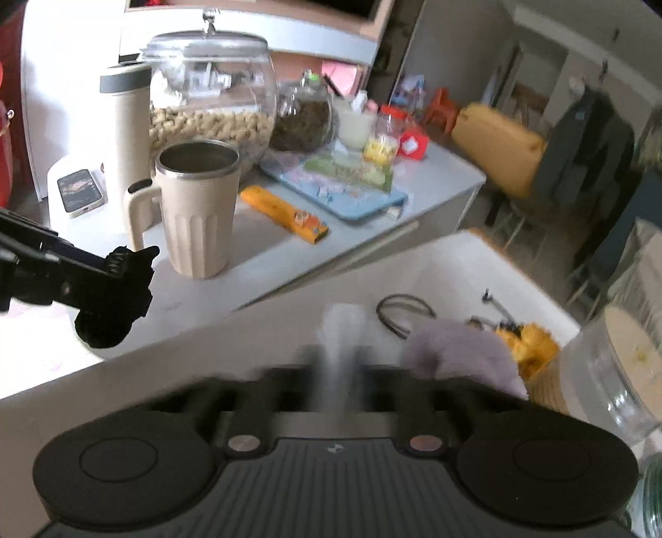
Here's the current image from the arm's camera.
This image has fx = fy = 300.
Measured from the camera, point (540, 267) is 146 centimeters away.
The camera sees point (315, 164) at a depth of 59 centimeters.
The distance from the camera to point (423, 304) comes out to 23 centimeters.
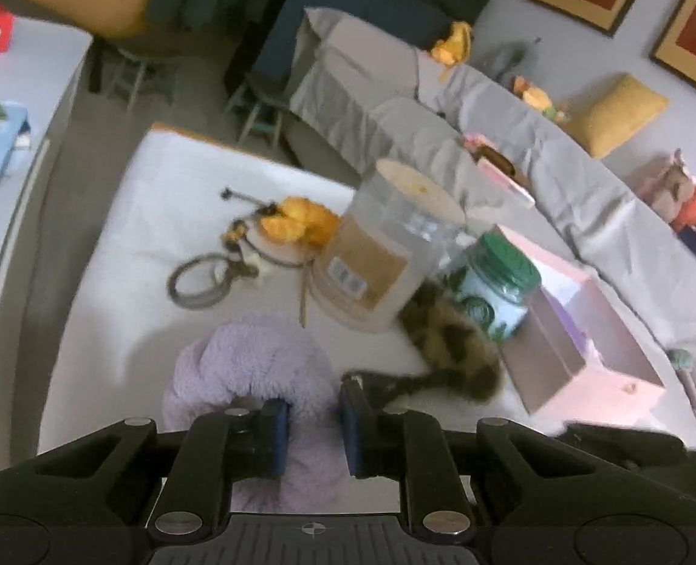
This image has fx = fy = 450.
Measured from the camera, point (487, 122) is 173 centimeters away.
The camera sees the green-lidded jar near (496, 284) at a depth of 34 centimeters.
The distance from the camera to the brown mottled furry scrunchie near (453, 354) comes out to 31 centimeters.
